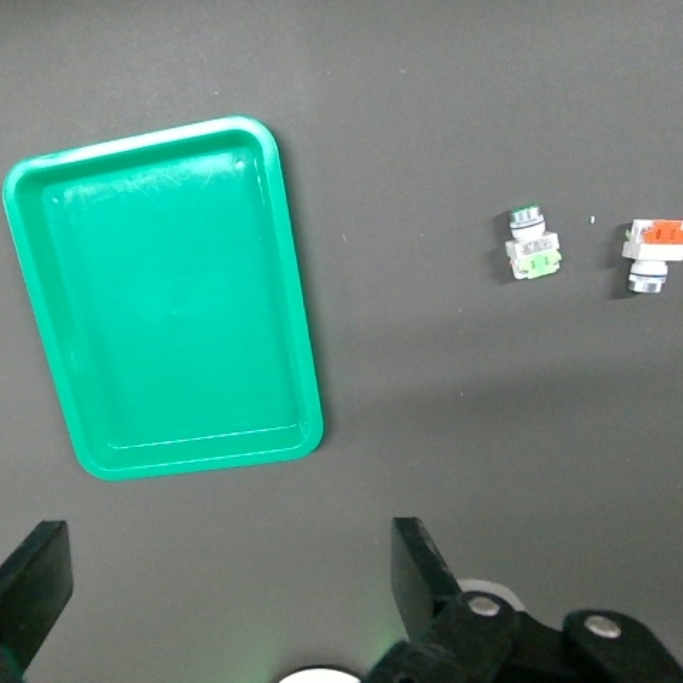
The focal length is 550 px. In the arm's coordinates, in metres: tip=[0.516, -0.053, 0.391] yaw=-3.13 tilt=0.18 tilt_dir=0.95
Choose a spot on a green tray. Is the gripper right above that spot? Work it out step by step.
Green tray: at (165, 299)
Where the gripper would land: (299, 321)
Error right in the image ≈ -0.135 m
Error up in the image ≈ 0.019 m
Image right, in the arm's axes = (cos(yaw), sin(yaw)) = (cos(-3.13), sin(-3.13)) = (-1.000, -0.012)
Image up, in the arm's axes = (-sin(yaw), cos(yaw)) = (0.012, -1.000)
Move = error right × image right + error up × image up = -0.135 × (-1.000, -0.012) + 0.019 × (0.012, -1.000) = (0.135, -0.017) m
New position = tip + move = (0.516, -0.053) + (0.135, -0.017) = (0.651, -0.070) m
Distance to move = √(0.135² + (-0.017)²) = 0.136 m
Lined up (within 0.02 m)? 0.136 ≥ 0.02, so no
